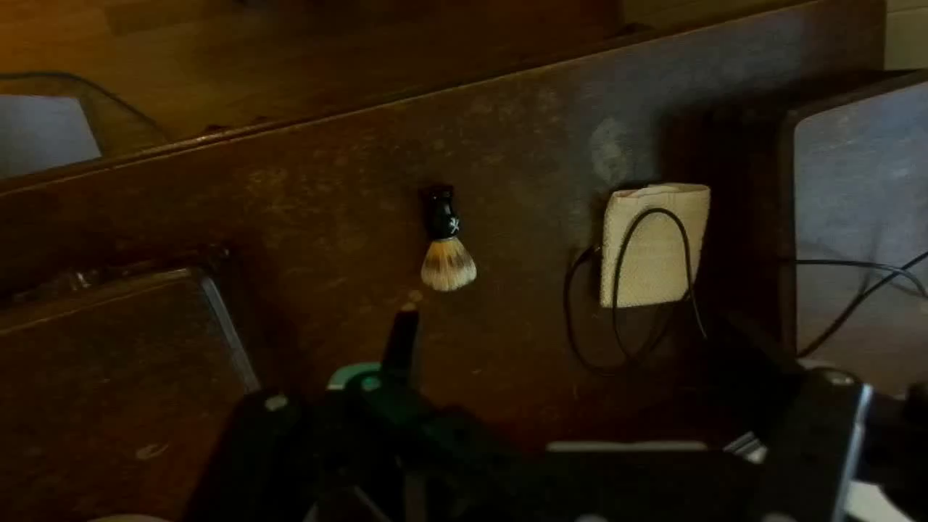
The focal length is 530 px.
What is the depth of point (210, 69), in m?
0.942
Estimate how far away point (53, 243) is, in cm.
49.2
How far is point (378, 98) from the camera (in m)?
0.525
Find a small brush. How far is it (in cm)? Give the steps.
Location: (449, 269)
Edge pixels: (448, 185), (448, 291)
Apparent size = 291 - 185 = 106 px
True size ~ 10.8 cm
Distance from the camera = focal length * true size / apparent size = 530 * 10.8 / 106 = 54.0 cm
